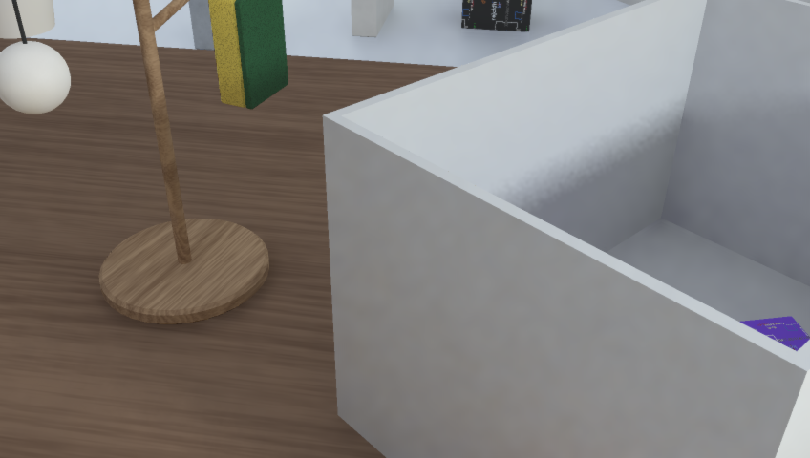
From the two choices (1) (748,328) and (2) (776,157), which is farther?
(2) (776,157)

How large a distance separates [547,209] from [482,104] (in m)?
0.135

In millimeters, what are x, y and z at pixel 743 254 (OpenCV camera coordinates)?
(291, 22, 704)

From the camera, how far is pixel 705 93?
0.675 metres

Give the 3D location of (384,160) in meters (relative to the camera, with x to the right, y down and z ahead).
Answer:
(-0.010, -0.034, 0.402)

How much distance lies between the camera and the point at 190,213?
0.760 meters

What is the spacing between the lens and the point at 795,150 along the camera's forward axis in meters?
0.635

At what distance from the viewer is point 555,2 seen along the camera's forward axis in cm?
386.8

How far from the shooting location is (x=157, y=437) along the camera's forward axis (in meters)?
0.531

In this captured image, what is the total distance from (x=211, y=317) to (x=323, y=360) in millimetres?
100

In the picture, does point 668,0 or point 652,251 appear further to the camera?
point 652,251

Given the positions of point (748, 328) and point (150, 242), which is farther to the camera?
point (150, 242)

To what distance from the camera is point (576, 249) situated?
1.072ft

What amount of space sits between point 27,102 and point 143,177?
343 millimetres

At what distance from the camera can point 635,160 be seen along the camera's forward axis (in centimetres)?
67.4

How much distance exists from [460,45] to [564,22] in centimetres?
55.8

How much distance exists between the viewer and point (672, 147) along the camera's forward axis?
71.1 cm
